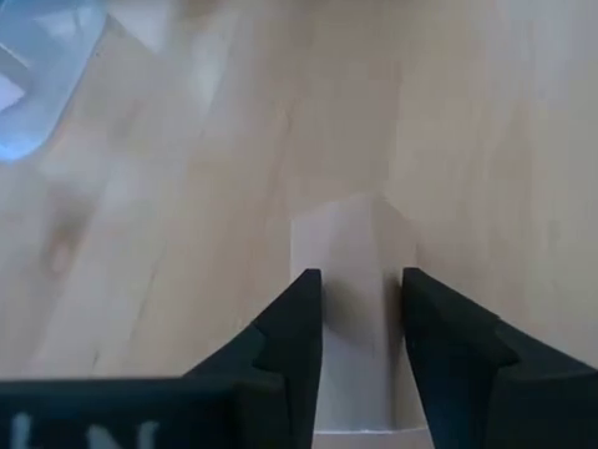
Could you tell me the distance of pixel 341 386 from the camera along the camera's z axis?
0.094 m

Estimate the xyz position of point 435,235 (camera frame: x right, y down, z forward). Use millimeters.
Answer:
(44, 3, 127)

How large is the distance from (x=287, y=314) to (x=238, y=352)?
0.015 metres

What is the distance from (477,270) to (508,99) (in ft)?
0.205

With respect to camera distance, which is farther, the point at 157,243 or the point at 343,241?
the point at 157,243

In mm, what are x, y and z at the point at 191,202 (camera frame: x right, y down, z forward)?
(-44, -9, 172)

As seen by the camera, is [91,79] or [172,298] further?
[91,79]

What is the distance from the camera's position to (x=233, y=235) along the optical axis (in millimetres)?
157

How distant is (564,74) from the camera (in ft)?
0.426

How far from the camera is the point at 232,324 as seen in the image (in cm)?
14.3

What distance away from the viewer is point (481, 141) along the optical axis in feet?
0.435

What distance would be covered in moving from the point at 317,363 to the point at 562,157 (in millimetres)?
99

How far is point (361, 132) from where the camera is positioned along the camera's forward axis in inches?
6.00

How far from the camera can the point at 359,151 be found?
0.150 meters

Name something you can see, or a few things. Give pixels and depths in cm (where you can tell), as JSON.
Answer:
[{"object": "clear bin", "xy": [5, 69]}, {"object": "pale tan block", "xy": [348, 270], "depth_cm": 10.3}]

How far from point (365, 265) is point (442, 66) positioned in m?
0.093

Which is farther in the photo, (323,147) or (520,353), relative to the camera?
(323,147)

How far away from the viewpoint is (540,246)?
113 mm
